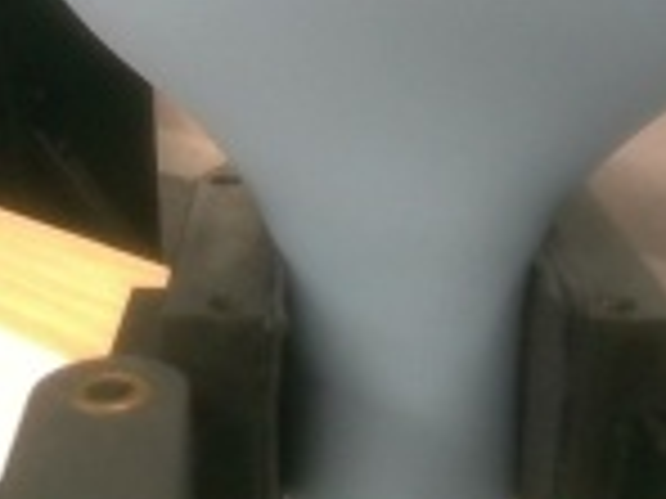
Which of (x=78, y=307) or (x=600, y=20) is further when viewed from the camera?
(x=78, y=307)

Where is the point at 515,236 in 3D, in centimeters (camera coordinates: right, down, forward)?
(1.5, -0.1, 8.1)

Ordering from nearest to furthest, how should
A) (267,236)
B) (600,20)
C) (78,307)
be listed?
(600,20) → (267,236) → (78,307)

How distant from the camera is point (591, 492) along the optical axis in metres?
0.080

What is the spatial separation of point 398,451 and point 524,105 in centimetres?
3.2

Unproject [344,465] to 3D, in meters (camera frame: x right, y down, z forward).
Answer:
(0.001, 0.018, 0.086)

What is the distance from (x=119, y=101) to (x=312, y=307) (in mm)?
1569

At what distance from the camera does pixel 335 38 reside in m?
0.069

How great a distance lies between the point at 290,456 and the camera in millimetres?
89

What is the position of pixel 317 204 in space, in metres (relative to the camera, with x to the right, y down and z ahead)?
(-0.001, -0.004, 0.080)

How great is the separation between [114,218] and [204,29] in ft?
5.310

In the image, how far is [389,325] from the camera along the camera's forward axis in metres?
0.082

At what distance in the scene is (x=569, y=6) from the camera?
0.067 meters

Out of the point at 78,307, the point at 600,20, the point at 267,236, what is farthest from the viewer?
the point at 78,307

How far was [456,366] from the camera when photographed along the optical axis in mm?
84

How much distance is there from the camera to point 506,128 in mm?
74

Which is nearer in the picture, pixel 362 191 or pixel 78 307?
pixel 362 191

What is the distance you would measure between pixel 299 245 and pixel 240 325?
0.033ft

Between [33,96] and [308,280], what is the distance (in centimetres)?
144.0

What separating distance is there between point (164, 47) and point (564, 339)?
1.50 inches

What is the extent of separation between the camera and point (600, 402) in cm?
7.7

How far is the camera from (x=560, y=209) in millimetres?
92
